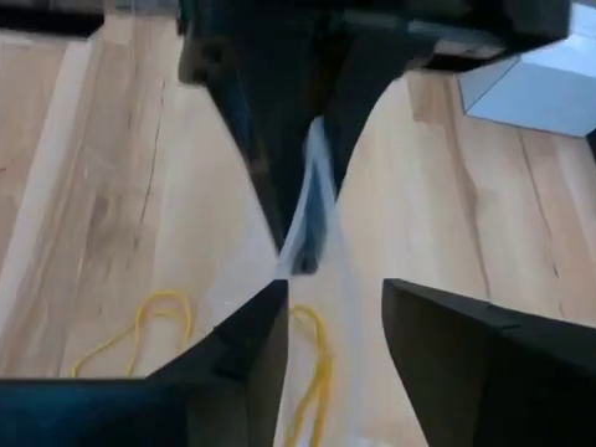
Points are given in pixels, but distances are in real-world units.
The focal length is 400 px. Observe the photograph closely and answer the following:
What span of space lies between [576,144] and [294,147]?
1.504 feet

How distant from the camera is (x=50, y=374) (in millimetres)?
229

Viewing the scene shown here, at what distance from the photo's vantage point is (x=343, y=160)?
12.7cm

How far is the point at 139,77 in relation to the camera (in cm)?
32.6

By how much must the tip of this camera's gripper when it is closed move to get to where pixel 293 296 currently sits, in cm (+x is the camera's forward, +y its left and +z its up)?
(17.9, 1.3, -3.3)

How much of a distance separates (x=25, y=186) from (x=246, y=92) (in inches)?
9.09

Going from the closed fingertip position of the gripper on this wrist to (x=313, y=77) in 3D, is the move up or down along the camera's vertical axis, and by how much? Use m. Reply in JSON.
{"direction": "up", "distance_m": 0.062}

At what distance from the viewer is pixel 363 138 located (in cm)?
36.5

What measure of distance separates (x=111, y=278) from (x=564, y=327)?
0.842 feet

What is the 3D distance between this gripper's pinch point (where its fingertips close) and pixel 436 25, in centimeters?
9.1

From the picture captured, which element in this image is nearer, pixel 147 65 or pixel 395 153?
pixel 147 65

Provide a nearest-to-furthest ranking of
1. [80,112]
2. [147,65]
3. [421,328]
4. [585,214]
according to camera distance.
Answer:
[421,328]
[80,112]
[147,65]
[585,214]

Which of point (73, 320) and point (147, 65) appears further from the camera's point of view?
point (147, 65)

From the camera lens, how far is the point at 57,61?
0.311 meters

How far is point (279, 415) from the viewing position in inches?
9.99

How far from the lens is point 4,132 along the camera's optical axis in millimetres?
278

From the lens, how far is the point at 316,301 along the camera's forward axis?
0.291 meters

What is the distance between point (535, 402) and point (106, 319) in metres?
0.251

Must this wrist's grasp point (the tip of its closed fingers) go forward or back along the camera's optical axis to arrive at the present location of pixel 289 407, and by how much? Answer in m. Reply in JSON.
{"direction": "forward", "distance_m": 0.148}

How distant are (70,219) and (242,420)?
261 millimetres

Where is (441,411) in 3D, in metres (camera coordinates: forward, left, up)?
(0.073, -0.026, -0.035)

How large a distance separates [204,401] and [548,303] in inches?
15.32

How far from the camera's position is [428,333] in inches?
3.10

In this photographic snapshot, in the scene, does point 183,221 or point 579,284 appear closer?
point 183,221

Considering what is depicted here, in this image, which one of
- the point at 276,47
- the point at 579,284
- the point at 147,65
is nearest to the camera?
the point at 276,47

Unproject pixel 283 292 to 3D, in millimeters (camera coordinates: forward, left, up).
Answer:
(93, 3, -16)

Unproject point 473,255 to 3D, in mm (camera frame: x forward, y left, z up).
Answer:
(347, -152, -27)
